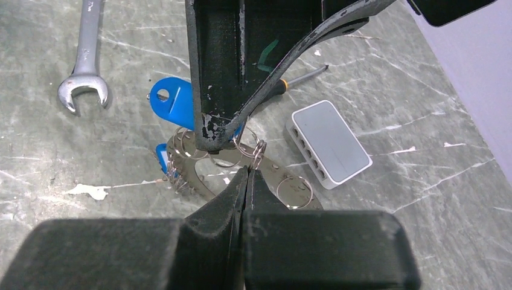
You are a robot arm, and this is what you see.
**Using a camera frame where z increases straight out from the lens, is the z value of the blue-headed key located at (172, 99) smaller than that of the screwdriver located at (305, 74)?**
Yes.

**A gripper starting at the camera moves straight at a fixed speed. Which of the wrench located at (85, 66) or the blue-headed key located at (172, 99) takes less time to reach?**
The blue-headed key.

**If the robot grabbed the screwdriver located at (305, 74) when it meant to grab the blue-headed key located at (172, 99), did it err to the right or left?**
Right.

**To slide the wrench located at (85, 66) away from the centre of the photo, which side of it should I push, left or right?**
Right.

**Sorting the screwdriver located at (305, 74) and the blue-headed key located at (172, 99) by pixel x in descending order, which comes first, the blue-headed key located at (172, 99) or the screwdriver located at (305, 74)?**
The screwdriver.

